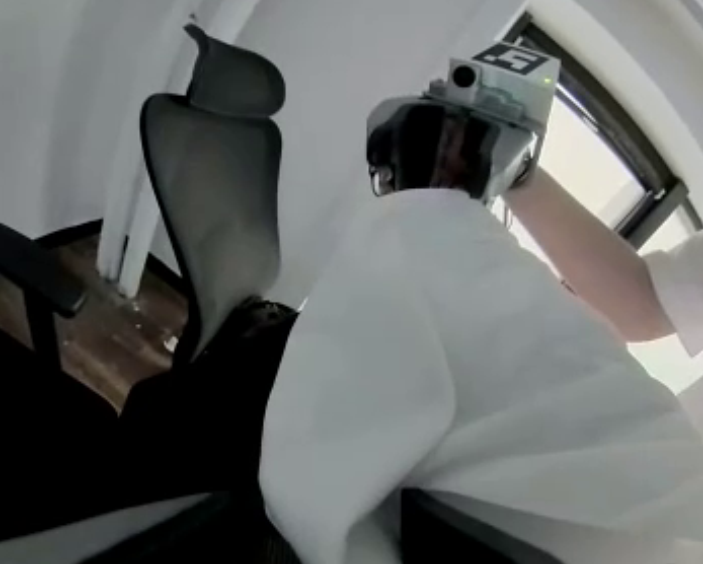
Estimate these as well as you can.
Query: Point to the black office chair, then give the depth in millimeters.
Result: (211, 193), 618 millimeters
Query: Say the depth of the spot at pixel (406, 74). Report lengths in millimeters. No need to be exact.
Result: 926 millimeters
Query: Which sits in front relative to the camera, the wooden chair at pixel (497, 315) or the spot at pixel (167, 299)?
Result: not in this picture
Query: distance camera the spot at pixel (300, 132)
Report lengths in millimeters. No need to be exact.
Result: 1048 millimeters
